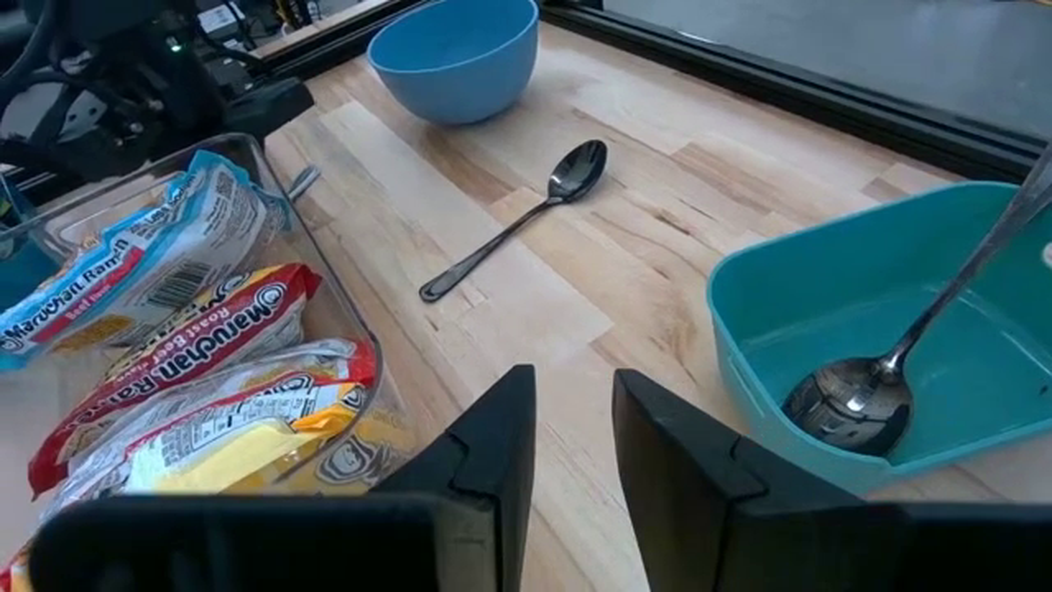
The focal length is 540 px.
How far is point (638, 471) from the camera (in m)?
0.087
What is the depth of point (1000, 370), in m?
0.242
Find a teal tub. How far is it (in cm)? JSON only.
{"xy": [819, 295], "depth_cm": 26.7}
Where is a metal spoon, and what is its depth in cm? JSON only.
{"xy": [579, 170], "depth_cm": 37.9}
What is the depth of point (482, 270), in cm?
35.6
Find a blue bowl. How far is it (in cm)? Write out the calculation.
Position in the image: (429, 55)
Endpoints: (372, 62), (533, 62)
Span in pixels = 533 - 372 = 161 px
True span: about 14.0 cm
Distance from the camera = focal length * true span / span in pixels = 540 * 14.0 / 161 = 47.0 cm
